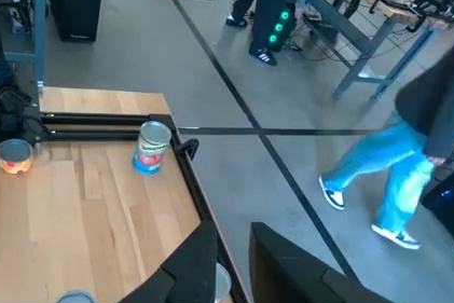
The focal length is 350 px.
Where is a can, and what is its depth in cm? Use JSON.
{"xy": [155, 134], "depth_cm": 75.1}
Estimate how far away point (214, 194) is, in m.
2.02
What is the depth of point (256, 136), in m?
2.52
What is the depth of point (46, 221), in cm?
64.4
